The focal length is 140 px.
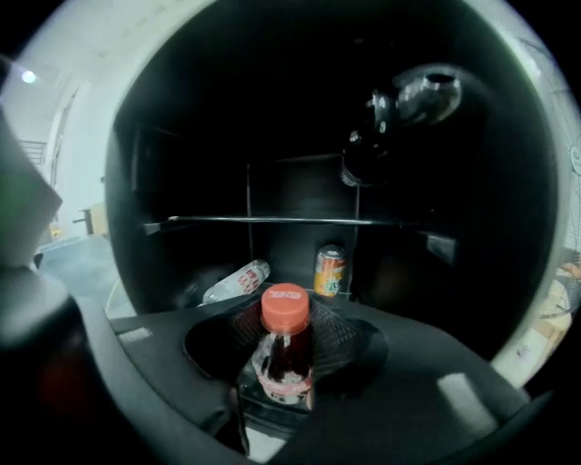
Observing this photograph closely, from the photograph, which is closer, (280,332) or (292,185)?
(280,332)

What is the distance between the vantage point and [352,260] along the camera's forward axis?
12.05 inches

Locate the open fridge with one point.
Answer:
(408,264)

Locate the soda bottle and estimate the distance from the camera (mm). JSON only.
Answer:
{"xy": [286, 311], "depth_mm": 75}

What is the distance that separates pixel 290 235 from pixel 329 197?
0.432ft

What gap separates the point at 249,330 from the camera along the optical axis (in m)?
0.078

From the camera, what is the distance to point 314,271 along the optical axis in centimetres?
34.0

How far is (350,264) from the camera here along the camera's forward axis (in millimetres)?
309

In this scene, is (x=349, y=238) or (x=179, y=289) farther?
(x=349, y=238)

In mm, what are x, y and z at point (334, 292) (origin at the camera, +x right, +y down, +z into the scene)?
(99, 145, 279)

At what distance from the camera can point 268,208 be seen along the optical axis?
1.142 feet

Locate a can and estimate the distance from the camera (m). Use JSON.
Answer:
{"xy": [329, 272], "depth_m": 0.269}

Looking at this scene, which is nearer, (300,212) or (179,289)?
(179,289)

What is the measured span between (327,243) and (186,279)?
0.300 meters

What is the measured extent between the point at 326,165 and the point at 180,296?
38.6 centimetres

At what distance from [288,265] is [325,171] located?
0.830 ft

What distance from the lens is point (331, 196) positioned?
29.8cm

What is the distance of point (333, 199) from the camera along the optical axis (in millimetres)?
298

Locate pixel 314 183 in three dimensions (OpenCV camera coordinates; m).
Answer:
(0.057, -0.100, 0.304)

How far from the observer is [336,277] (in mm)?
270
